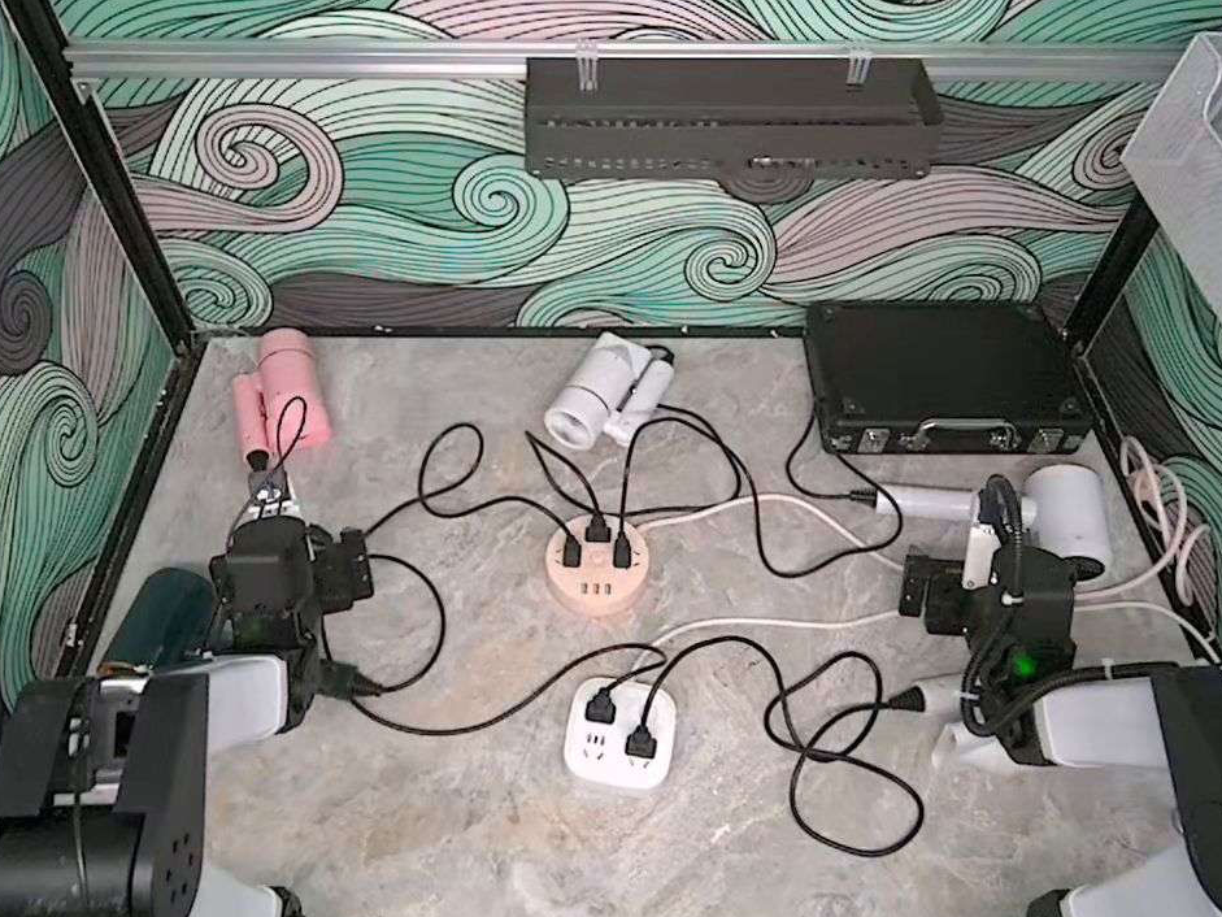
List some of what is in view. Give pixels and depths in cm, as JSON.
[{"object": "black cable of front dryer", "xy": [916, 698], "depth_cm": 89.1}, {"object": "black cable of folded dryer", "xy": [598, 529], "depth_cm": 99.0}]
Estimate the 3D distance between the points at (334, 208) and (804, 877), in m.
0.873
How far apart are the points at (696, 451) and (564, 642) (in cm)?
29.0
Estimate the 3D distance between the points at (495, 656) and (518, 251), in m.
0.507
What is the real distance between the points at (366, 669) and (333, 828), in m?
0.149
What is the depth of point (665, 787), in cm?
85.7
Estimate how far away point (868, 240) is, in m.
1.180
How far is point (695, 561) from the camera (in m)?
1.016
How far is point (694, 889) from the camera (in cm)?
81.0
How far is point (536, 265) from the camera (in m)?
1.200
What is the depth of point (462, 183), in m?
1.113
